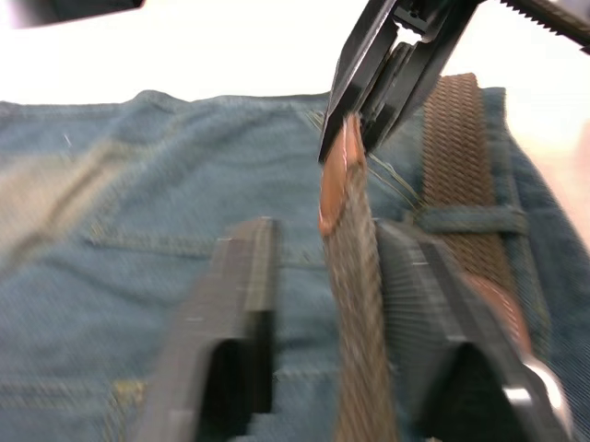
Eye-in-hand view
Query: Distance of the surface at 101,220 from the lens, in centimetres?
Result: 23.7 cm
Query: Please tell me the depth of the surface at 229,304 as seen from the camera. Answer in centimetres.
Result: 6.2 cm
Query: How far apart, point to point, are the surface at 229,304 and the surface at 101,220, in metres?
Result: 0.209 m
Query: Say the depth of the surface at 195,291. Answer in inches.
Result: 2.5 in
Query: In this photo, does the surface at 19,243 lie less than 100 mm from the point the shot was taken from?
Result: Nope
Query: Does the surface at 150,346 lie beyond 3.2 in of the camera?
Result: Yep
